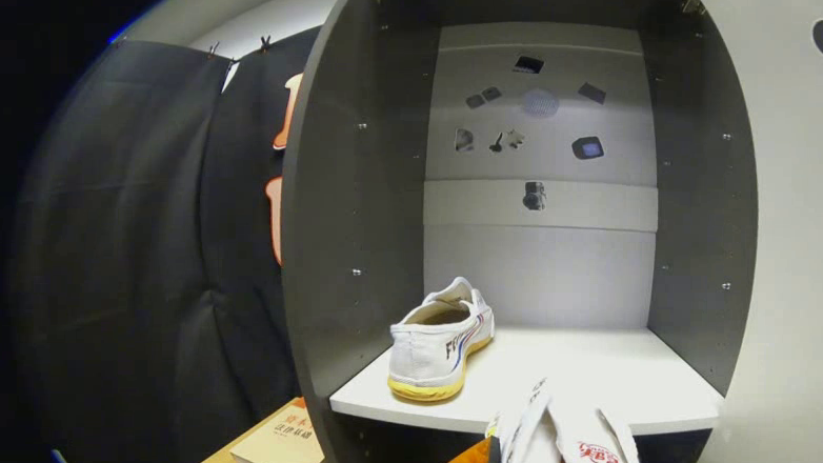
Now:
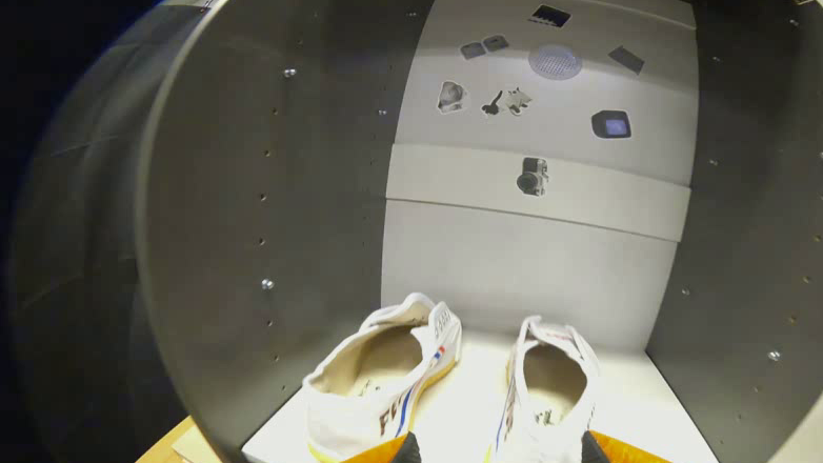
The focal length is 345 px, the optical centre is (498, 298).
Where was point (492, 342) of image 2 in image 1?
[519, 331]
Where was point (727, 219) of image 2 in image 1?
[684, 204]
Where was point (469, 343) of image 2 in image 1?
[501, 331]
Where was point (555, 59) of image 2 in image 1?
[538, 101]
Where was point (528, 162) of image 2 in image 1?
[529, 185]
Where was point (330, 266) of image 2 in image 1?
[392, 270]
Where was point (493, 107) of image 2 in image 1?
[497, 146]
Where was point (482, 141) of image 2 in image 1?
[492, 173]
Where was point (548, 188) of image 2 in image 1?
[547, 204]
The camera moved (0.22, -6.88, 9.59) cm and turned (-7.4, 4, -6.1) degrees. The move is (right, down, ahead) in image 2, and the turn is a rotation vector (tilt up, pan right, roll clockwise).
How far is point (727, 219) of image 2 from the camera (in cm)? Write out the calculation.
Match in image 1: (684, 204)
Lens distortion: too large to triangulate
Depth ≈ 25.9 cm
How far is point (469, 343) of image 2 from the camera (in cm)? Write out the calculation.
Match in image 1: (501, 331)
Lens distortion: small
With the camera's turn undone = (501, 331) rotated by (7.4, -4, 6.1) degrees = (476, 285)
Disparity in y = 285 − 343 = -58 px
Pixels from centre = 285 − 298 = -13 px
Depth = (focal length × move down − pixels from centre × move ahead) / disparity = (345 × (-6.88) − (-13) × 9.59) / (-58) = (-2373.6 − (-124.67)) / (-58) = -2248.93 / (-58) = 38.8 cm
